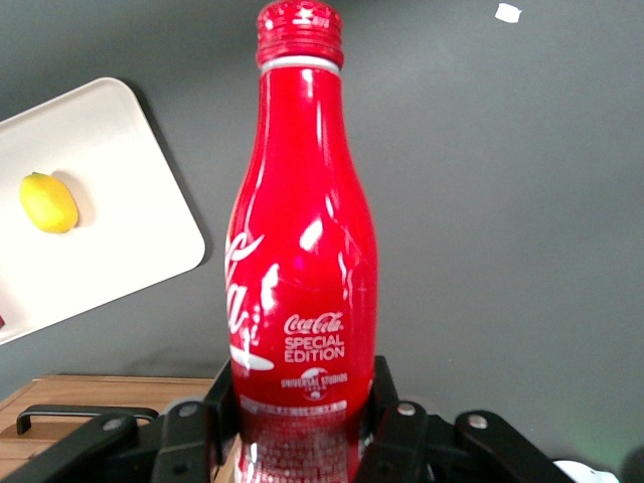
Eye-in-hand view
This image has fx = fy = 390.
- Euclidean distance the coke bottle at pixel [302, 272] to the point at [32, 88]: 57.4 cm
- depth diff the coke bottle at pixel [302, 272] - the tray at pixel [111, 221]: -42.4 cm
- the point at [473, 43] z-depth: 48.4 cm
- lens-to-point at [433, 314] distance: 56.3 cm
